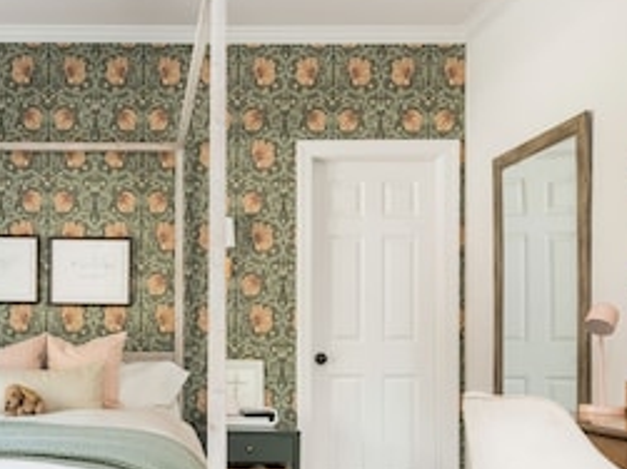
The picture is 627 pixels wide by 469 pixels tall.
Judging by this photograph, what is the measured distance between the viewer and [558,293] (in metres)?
3.64

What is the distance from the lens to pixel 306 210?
14.5ft

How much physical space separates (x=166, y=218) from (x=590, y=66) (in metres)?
2.05

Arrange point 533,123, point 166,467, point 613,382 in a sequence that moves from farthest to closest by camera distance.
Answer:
1. point 533,123
2. point 613,382
3. point 166,467

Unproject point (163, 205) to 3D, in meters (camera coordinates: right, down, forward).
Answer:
(-0.81, -0.15, 4.27)

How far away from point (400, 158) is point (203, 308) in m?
1.35

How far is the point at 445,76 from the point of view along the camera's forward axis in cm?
469

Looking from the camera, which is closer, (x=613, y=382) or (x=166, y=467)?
(x=166, y=467)

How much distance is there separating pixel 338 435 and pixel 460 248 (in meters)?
1.20

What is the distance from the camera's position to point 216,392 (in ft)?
6.92

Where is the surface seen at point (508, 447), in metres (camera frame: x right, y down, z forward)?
(0.51, 0.58, 2.26)

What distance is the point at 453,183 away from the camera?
461 cm

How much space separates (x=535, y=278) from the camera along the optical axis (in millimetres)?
3843

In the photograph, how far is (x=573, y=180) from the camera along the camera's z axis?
11.8ft

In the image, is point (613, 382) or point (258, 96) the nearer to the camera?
point (613, 382)

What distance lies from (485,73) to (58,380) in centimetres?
265

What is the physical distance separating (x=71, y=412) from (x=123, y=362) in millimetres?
772

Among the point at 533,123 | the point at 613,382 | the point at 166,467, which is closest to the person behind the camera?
the point at 166,467

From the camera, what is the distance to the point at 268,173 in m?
4.44

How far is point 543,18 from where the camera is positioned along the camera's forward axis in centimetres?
393

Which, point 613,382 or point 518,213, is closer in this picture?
point 613,382

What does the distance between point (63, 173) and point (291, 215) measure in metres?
1.24

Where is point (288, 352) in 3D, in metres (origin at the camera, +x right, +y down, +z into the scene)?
(-0.15, 0.64, 4.31)
